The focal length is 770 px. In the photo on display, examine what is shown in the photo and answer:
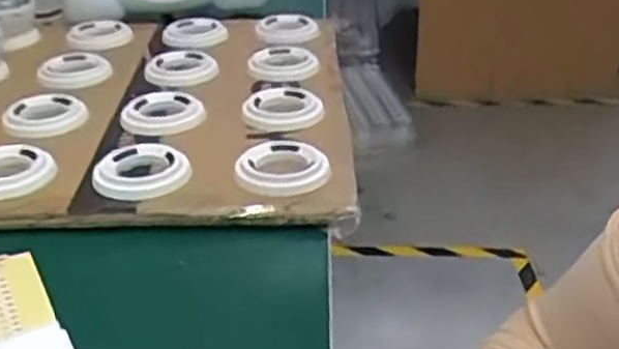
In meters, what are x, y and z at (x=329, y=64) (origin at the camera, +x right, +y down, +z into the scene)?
(0.022, -0.119, 0.839)

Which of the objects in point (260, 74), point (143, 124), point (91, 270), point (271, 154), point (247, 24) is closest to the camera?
point (91, 270)

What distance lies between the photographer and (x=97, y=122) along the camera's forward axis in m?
0.719

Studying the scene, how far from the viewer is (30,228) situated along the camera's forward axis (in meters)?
0.563

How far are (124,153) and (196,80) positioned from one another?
23.5 cm

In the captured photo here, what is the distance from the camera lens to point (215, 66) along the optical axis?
868mm

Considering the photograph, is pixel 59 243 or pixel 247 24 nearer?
pixel 59 243

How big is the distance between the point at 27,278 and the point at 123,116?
0.226 m

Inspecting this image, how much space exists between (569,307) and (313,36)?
634mm

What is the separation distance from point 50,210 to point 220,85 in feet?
1.040

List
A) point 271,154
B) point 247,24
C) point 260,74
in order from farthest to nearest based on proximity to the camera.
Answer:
point 247,24, point 260,74, point 271,154

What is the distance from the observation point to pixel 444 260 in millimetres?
2098

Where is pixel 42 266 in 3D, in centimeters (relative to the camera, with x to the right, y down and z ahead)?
(-18.9, 6.5, 54.2)

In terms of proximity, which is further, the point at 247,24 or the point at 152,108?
the point at 247,24

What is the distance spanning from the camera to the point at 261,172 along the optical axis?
0.581m

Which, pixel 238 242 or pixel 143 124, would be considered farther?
pixel 143 124

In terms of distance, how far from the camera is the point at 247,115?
69.1cm

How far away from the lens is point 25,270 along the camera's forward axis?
0.520m

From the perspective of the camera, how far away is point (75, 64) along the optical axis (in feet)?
2.867

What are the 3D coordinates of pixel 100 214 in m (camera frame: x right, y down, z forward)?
(-0.151, 0.029, 0.556)

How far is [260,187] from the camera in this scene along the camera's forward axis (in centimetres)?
56.8

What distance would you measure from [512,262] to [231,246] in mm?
1735

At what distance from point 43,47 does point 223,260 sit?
477mm
